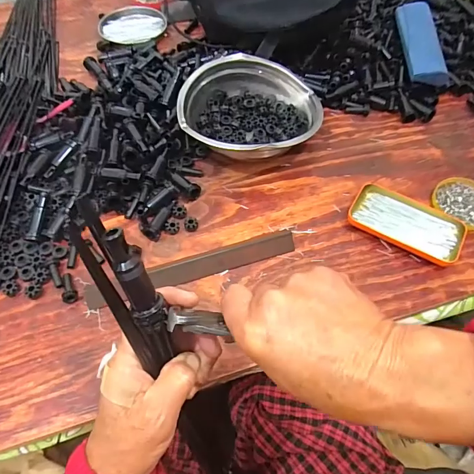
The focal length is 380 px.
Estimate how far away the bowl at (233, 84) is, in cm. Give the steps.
Edge pixels: (176, 107), (322, 107)
Actual span ~ 22.0 cm
Span in the image = 322 - 176 = 146 px
Distance from the camera = focal length * actual span / span in the image = 380 * 22.0 / 146 = 57.3 cm
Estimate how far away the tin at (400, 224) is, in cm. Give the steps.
Edge pixels: (353, 200), (462, 249)
Actual span ~ 15.6 cm
Span in the image = sqrt((462 - 353)**2 + (249 - 200)**2) = 120 px
Distance from the camera = focal length * actual span / span in the image = 380 * 15.6 / 120 = 49.4 cm
